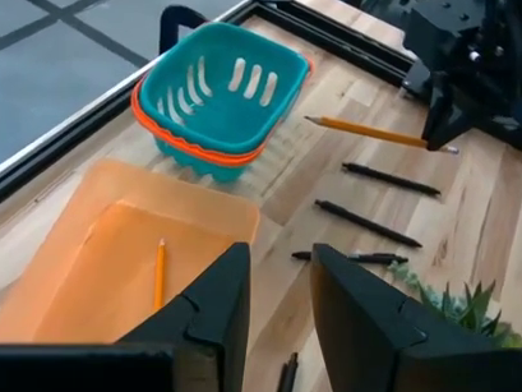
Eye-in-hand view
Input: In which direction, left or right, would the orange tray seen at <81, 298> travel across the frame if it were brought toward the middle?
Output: right
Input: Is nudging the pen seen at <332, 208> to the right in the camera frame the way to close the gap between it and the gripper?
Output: no
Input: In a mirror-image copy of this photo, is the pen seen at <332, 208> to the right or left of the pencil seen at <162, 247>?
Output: left
